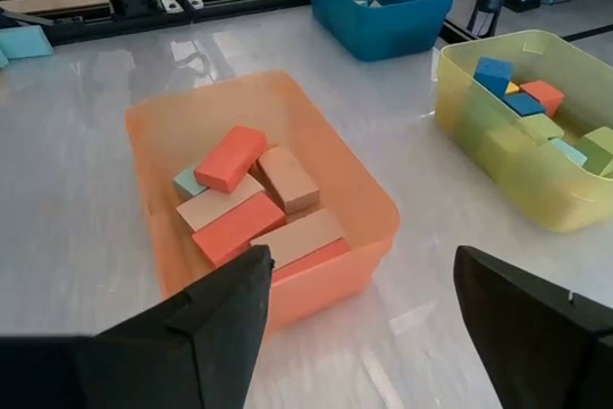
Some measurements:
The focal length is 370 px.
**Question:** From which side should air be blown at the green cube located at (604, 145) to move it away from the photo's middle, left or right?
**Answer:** Left

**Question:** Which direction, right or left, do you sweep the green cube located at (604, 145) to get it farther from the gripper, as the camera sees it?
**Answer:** Right

